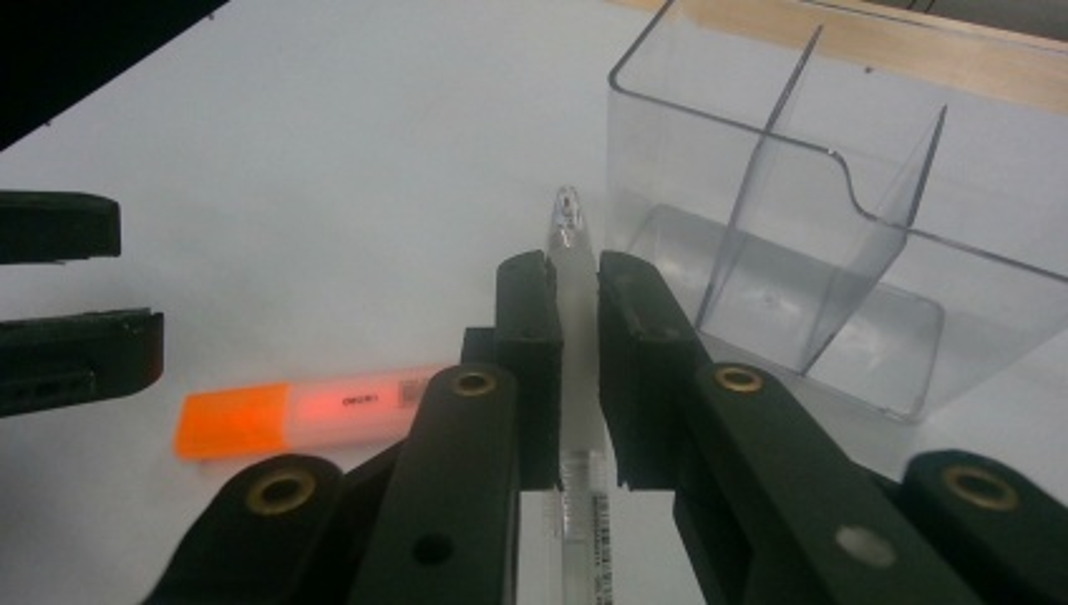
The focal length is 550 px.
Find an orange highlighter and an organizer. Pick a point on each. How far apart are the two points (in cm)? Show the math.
Orange highlighter: pixel (283, 417), depth ≈ 19.5 cm
Organizer: pixel (840, 137), depth ≈ 27.2 cm
Offset across the image ≈ 27.2 cm
Depth offset = 27.2 - 19.5 = 7.7 cm
Straight-line distance = √(offset across the image² + depth offset²) = √(27.2² + 7.7²) = 28.3 cm
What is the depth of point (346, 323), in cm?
23.2
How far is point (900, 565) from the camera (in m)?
0.05
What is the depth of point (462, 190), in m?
0.27
